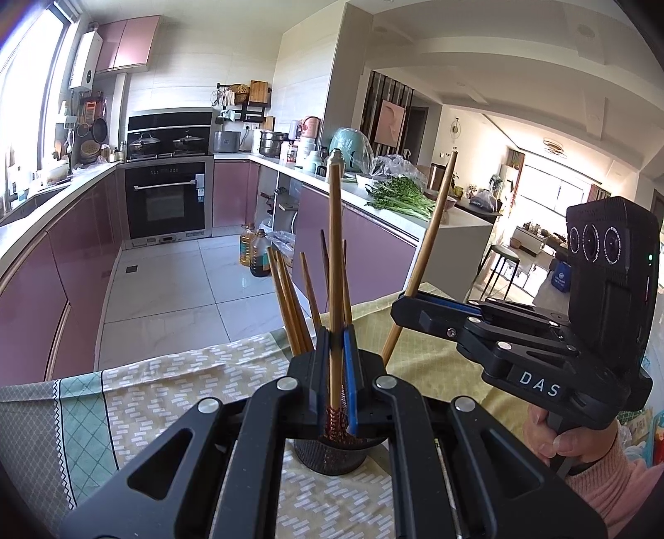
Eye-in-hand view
How far is the spot at x=208, y=379 from me, looking through this camera (m)?

0.273

What distance is the spot at x=403, y=248 from the camera at (m)?

0.830

For this image, determine the depth of the spot at x=521, y=108. Report lengths in m.

2.556

